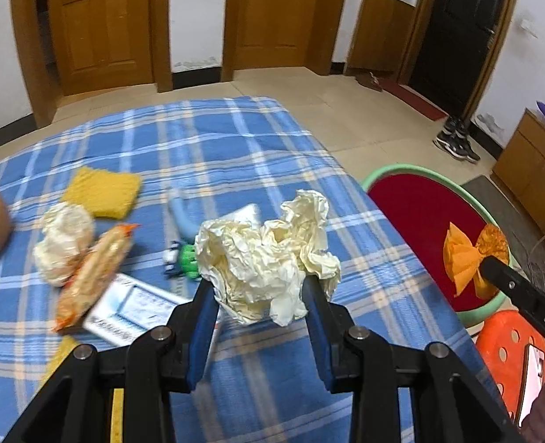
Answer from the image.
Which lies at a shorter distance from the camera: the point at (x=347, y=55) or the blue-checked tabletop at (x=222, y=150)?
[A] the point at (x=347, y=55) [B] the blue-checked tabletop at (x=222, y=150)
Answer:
[B] the blue-checked tabletop at (x=222, y=150)
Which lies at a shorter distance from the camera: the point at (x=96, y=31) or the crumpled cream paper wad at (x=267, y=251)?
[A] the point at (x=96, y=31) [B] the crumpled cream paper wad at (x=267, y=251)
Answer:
[B] the crumpled cream paper wad at (x=267, y=251)
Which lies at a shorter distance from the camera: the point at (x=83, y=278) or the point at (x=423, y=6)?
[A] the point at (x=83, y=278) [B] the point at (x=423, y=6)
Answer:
[A] the point at (x=83, y=278)
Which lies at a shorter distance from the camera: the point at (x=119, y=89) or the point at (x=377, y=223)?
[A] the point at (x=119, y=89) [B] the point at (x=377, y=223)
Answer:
[B] the point at (x=377, y=223)
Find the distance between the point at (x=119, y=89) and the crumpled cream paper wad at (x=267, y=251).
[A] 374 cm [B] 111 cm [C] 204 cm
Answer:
[C] 204 cm
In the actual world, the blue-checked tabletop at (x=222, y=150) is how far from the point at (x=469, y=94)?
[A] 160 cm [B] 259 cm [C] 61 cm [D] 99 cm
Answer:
[B] 259 cm
